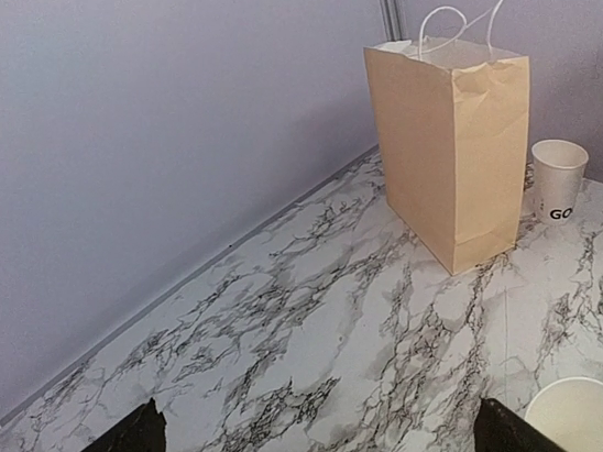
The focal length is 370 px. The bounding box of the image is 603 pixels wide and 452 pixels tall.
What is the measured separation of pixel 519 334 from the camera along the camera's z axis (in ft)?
1.189

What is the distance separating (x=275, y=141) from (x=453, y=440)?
560 millimetres

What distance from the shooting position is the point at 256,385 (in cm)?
41.1

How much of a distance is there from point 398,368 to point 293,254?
0.875ft

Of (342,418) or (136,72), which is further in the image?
(136,72)

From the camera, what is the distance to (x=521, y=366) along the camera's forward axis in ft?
1.089

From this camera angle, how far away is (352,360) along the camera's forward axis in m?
0.407

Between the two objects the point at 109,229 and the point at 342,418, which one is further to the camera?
the point at 109,229

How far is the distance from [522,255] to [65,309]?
693mm

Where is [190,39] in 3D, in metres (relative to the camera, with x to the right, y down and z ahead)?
(-0.174, -0.291, 0.513)

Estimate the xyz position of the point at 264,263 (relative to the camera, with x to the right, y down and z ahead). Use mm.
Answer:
(-59, 60, 595)

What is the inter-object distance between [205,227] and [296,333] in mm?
272

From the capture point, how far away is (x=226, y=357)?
456mm

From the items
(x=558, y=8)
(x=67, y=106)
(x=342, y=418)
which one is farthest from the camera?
(x=558, y=8)

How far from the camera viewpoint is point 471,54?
0.378 metres

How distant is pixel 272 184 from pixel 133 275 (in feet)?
0.994

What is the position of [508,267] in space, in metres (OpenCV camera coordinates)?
(0.279, 0.055, 0.446)

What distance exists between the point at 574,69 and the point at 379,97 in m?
0.405

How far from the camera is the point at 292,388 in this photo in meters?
0.396

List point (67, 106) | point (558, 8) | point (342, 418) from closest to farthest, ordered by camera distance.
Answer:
point (342, 418) < point (67, 106) < point (558, 8)

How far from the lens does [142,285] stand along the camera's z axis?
1.918ft

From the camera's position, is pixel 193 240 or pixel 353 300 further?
pixel 193 240

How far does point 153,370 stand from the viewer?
466mm
